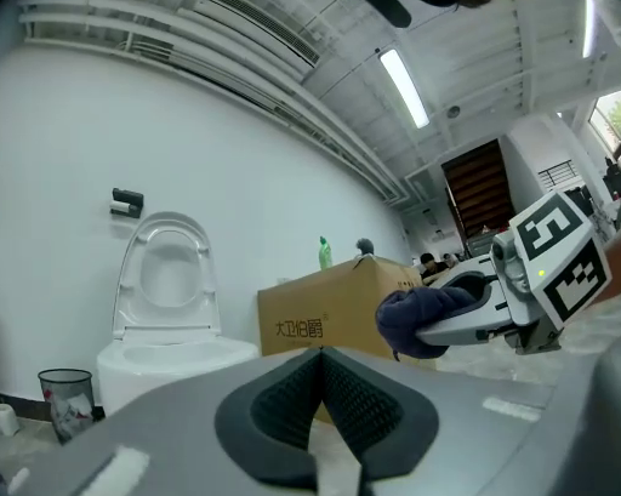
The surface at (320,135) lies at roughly 2.264 m from the camera.
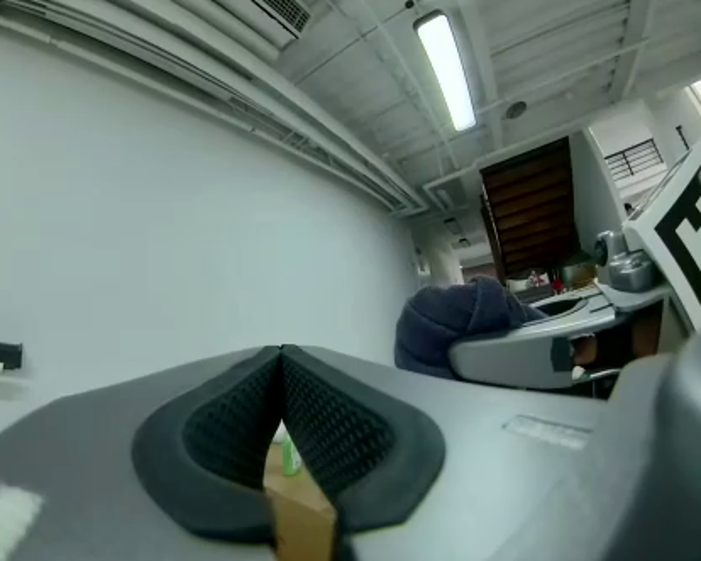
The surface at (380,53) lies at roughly 1.402 m from the camera.
